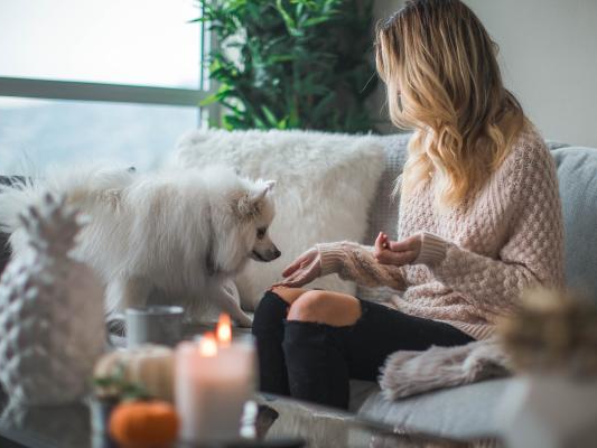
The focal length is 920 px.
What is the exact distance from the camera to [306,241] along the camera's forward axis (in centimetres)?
275

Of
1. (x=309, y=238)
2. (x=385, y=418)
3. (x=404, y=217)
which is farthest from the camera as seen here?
(x=309, y=238)

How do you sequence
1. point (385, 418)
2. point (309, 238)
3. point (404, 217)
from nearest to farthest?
point (385, 418)
point (404, 217)
point (309, 238)

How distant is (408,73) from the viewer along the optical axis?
2.17 m

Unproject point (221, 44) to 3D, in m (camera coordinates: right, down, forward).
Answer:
(-0.35, -0.81, 4.18)

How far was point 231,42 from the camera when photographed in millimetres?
4061

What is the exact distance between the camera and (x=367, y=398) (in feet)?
6.31

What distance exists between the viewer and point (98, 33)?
400 centimetres

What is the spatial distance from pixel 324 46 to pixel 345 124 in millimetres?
350

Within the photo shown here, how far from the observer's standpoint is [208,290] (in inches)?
99.7

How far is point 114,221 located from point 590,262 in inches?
48.5

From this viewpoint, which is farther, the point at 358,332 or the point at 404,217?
the point at 404,217

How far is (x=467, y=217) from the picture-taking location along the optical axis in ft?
6.80

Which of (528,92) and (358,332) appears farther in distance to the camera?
(528,92)

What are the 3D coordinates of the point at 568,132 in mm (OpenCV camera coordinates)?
(884, -299, 2989)

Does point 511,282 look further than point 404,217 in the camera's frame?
No

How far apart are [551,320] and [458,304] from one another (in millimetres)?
1234

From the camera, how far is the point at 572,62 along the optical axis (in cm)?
296

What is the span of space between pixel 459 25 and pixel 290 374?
0.89 meters

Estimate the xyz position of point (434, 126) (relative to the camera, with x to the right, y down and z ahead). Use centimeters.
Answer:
(32, -23, 216)

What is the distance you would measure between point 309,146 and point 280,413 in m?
1.48

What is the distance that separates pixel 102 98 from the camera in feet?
13.1

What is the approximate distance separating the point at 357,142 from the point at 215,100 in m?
1.25
